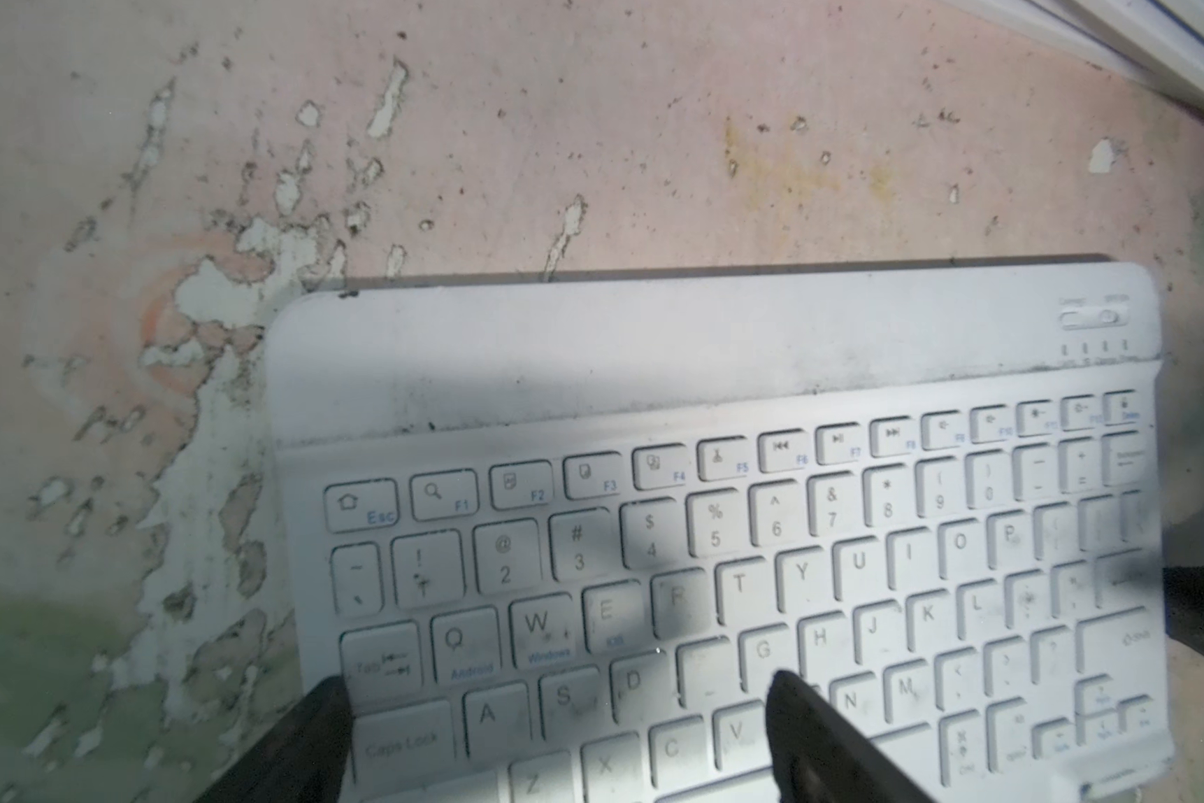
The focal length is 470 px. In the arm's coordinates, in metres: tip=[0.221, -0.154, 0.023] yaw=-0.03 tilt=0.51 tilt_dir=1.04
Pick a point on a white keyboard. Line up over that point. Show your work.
White keyboard: pixel (562, 585)
Going straight down, the gripper lands at: (561, 659)
Error right in the image ~ 0.001 m
Error up in the image ~ 0.014 m
Image right, in the arm's axes = (cos(yaw), sin(yaw)) = (cos(-0.03), sin(-0.03)) = (1.000, -0.030)
Image up, in the arm's axes = (-sin(yaw), cos(yaw)) = (0.030, 1.000)
Move = error right * image right + error up * image up = 0.001 * (1.000, -0.030) + 0.014 * (0.030, 1.000) = (0.001, 0.014) m
New position = tip + move = (0.221, -0.154) + (0.001, 0.014) = (0.222, -0.140) m
Length of the move = sqrt(0.001**2 + 0.014**2) = 0.014 m
Already lined up (within 0.02 m)? 0.014 < 0.02, so yes
